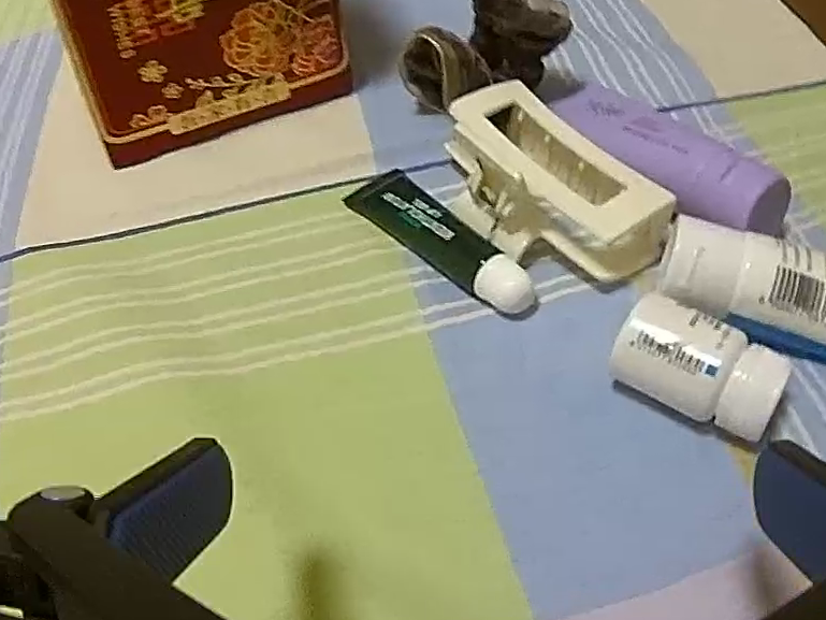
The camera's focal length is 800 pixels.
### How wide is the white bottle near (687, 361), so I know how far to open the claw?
around 2.7 cm

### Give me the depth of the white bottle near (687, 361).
around 20.8 cm

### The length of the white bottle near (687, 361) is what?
around 4.7 cm

